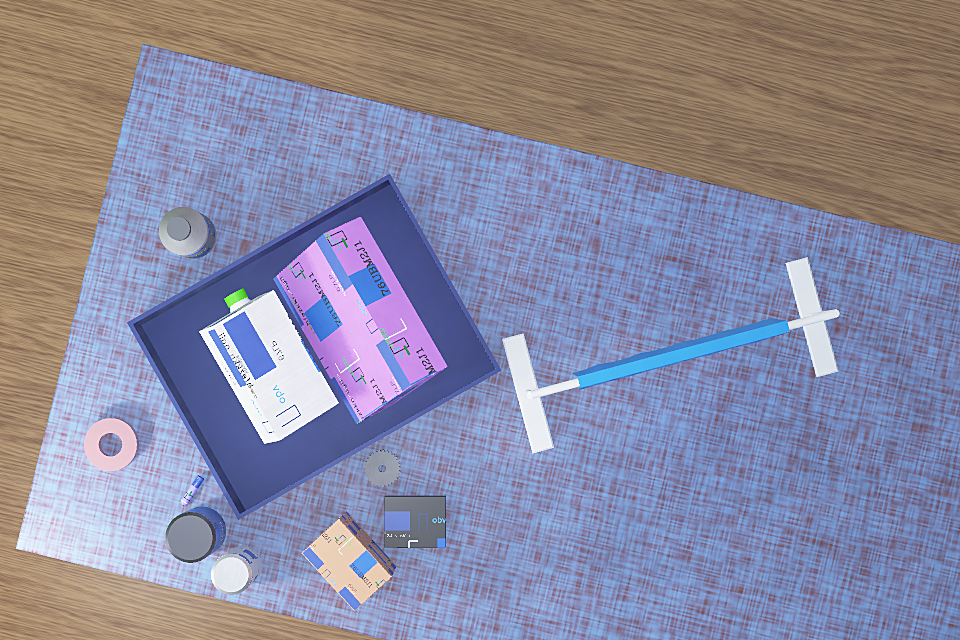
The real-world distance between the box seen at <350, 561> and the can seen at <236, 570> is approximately 0.5 feet.
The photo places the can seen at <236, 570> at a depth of 9.2 feet.
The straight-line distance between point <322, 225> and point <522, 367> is 1.1 feet.
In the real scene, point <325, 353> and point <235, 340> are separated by 0.5 feet, point to point.
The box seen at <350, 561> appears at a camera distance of 9.2 feet.
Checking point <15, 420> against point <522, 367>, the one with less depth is point <522, 367>.
